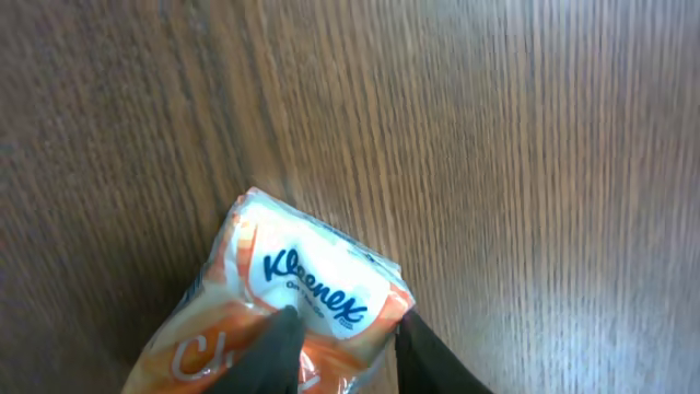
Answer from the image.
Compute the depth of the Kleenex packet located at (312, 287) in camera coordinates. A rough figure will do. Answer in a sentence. The depth of the Kleenex packet located at (312, 287) is 9 cm.
